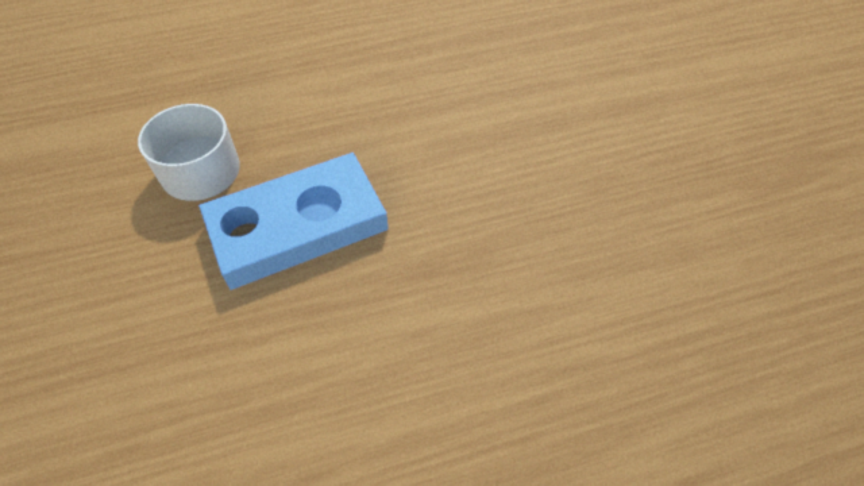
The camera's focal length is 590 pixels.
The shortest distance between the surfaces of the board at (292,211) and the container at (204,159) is 1.4 centimetres.
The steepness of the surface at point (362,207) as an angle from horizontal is 0°.
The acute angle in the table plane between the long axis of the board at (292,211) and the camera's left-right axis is 26°.
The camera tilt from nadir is 34°.
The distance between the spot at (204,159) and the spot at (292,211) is 4.9 centimetres.
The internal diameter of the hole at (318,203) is 2.2 centimetres.
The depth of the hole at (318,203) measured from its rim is 0.7 centimetres.
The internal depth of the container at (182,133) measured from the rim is 2.2 centimetres.
